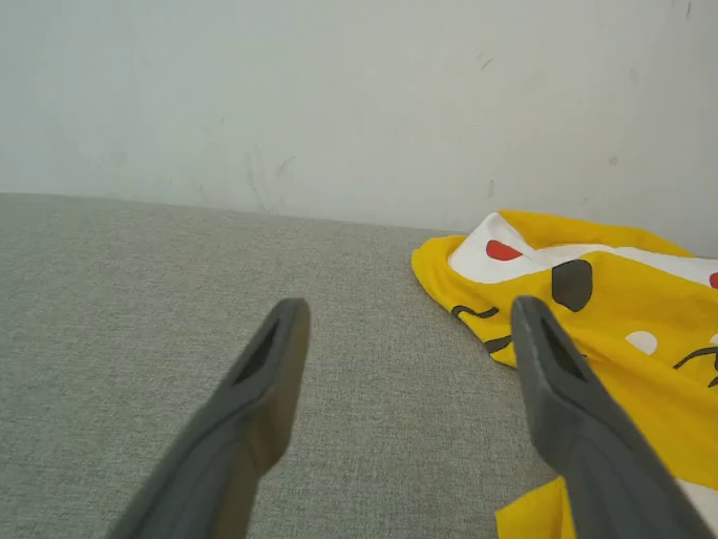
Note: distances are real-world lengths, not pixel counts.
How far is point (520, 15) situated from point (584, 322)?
32.1cm

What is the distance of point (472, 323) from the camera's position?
295mm

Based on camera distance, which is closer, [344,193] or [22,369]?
[22,369]

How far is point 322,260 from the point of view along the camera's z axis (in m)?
0.377

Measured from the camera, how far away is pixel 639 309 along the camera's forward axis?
0.945 ft

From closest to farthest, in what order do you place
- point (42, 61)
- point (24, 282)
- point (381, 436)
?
point (381, 436)
point (24, 282)
point (42, 61)

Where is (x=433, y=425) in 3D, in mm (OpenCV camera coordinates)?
(34, 71, 243)

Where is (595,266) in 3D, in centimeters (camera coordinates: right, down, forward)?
(13.7, -0.1, 29.1)

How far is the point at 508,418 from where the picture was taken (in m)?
0.245

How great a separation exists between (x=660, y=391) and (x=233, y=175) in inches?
18.81

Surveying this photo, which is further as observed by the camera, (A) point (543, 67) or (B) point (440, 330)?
(A) point (543, 67)

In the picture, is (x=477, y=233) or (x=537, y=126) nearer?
(x=477, y=233)

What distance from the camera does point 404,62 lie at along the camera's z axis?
50.0 centimetres

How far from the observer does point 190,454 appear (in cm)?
7.5

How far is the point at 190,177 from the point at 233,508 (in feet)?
1.856

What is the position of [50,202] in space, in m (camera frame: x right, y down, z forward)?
(-0.257, -0.057, 0.468)

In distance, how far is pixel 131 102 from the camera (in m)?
0.558

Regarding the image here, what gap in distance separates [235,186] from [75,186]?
18.1 centimetres

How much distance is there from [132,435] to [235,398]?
0.180 meters

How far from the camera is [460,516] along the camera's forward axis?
0.677 ft

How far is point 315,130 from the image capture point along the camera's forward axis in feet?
1.803

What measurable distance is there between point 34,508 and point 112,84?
45.5 cm

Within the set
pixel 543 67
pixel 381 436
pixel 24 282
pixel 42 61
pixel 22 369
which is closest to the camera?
pixel 381 436
